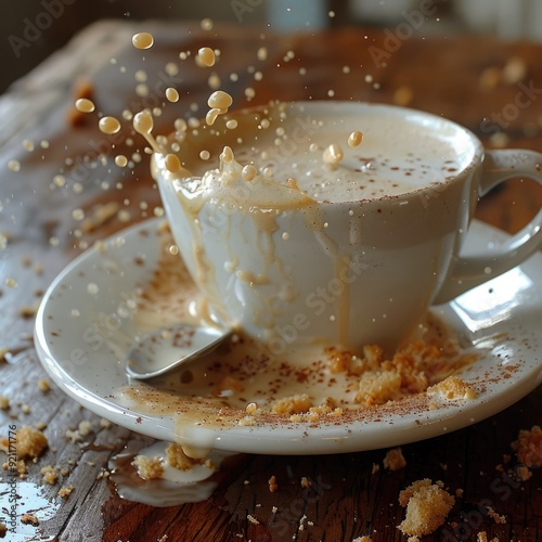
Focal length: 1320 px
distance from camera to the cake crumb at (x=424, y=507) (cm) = 30.7
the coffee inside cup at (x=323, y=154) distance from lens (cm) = 37.3
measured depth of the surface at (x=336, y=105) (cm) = 39.8
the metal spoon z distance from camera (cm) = 36.5
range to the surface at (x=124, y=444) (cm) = 34.0
